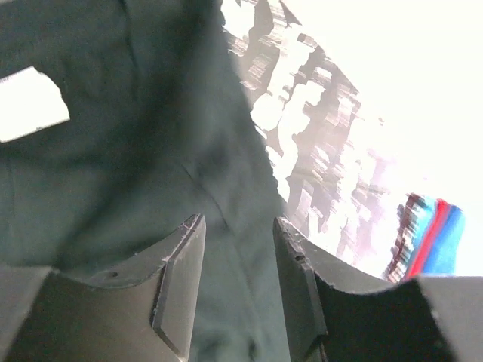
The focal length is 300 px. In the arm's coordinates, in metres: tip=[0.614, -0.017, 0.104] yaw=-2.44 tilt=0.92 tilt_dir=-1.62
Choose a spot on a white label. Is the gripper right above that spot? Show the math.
White label: pixel (32, 105)
Going straight down, the gripper lands at: (166, 190)
Error right in the picture: about -0.069 m
Error up in the picture: about 0.056 m
Picture right, in the arm's axes = (cos(yaw), sin(yaw)) = (cos(-2.44), sin(-2.44)) = (-0.764, -0.645)
Picture up, in the arm's axes = (-sin(yaw), cos(yaw)) = (0.645, -0.764)
Move = error right * picture right + error up * picture up = -0.069 * (-0.764, -0.645) + 0.056 * (0.645, -0.764) = (0.089, 0.002) m
Goal = tip + move = (0.614, -0.017) + (0.089, 0.002) = (0.703, -0.015) m
Distance to move = sqrt(0.089^2 + 0.002^2) = 0.089 m
Lined up (within 0.02 m)? 0.089 >= 0.02, so no
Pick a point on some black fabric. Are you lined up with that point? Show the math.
Black fabric: pixel (158, 146)
Going straight down, the gripper lands at: (166, 190)
Error right in the picture: about -0.004 m
Error up in the picture: about 0.031 m
Picture right, in the arm's axes = (cos(yaw), sin(yaw)) = (cos(-2.44), sin(-2.44)) = (-0.764, -0.645)
Picture up, in the arm's axes = (-sin(yaw), cos(yaw)) = (0.645, -0.764)
Move = error right * picture right + error up * picture up = -0.004 * (-0.764, -0.645) + 0.031 * (0.645, -0.764) = (0.023, -0.021) m
Goal = tip + move = (0.614, -0.017) + (0.023, -0.021) = (0.637, -0.038) m
Distance to move = sqrt(0.023^2 + (-0.021)^2) = 0.031 m
Lined up (within 0.02 m)? 0.031 >= 0.02, so no
